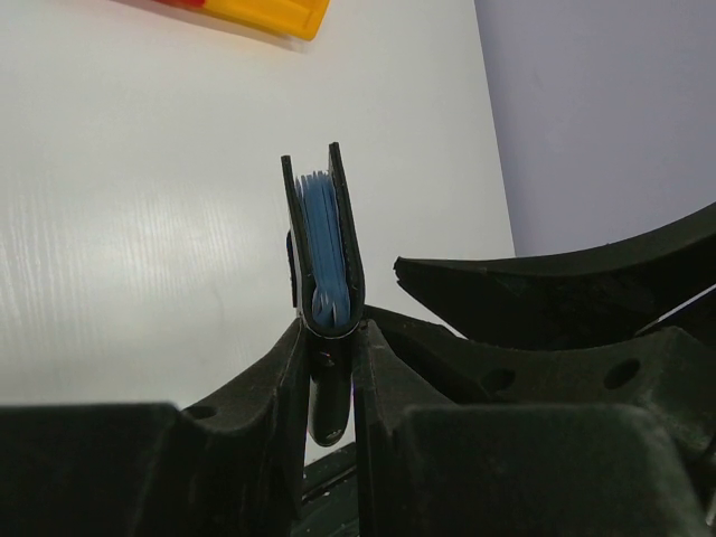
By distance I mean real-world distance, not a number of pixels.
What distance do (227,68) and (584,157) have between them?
551 millimetres

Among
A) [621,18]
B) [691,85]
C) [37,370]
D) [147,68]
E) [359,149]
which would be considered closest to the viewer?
[37,370]

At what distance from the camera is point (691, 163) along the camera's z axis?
58.8 centimetres

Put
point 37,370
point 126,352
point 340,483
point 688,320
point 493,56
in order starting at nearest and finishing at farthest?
point 688,320, point 37,370, point 126,352, point 340,483, point 493,56

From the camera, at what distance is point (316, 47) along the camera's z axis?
1.624 feet

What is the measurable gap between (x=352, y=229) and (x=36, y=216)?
284mm

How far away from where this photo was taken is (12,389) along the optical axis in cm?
28.4

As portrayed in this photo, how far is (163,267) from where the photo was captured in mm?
357

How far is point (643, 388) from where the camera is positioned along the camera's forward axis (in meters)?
0.075

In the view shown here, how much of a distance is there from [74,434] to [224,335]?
37.0 centimetres

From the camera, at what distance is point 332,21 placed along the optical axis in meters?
0.517

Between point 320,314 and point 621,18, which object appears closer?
point 320,314

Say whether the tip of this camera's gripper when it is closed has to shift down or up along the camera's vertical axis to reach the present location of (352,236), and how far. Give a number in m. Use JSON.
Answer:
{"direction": "up", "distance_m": 0.030}

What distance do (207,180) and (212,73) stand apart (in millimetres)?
104

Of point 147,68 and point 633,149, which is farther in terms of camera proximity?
point 633,149

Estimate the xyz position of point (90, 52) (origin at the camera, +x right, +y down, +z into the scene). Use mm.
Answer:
(-210, -172, 335)

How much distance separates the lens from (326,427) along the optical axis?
0.139 m

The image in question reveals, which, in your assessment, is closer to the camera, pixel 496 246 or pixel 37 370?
pixel 37 370

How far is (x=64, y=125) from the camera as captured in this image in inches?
12.55

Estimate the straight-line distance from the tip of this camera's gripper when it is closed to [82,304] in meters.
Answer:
0.257

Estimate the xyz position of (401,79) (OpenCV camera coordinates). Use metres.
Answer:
(0.055, -0.264, 0.593)

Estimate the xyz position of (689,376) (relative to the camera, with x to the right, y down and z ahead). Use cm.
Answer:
(5.7, 1.8, 7.5)

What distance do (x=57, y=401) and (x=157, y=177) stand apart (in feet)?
0.602

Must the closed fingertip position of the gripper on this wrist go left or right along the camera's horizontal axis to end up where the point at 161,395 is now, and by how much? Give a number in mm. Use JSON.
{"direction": "left", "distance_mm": 152}

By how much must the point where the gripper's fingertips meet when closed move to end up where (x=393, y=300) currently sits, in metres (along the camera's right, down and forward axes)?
(0.046, 0.014, 0.389)

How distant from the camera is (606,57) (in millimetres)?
644

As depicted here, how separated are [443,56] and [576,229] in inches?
13.71
